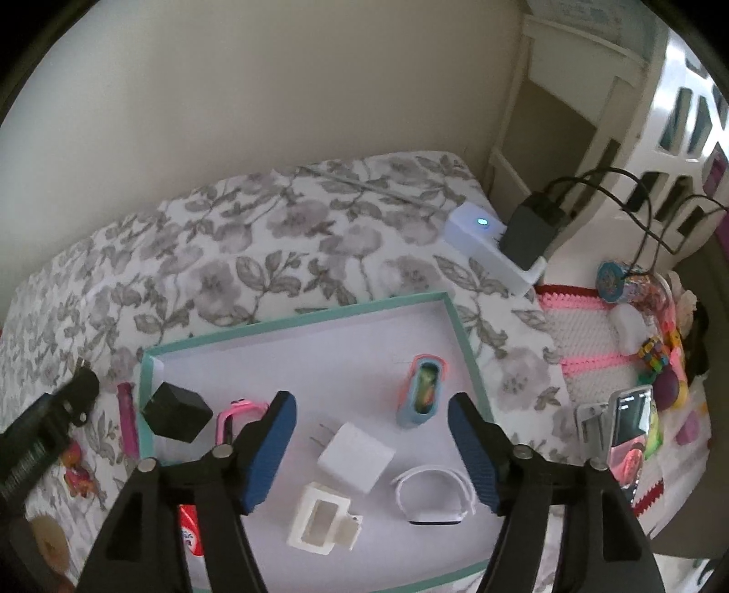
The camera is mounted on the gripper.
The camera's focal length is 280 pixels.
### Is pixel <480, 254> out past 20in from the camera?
no

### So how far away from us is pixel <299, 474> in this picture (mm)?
193mm

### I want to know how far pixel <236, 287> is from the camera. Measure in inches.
10.6in

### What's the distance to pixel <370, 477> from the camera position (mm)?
170mm

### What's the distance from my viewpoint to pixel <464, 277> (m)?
0.277m

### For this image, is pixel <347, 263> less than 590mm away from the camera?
yes

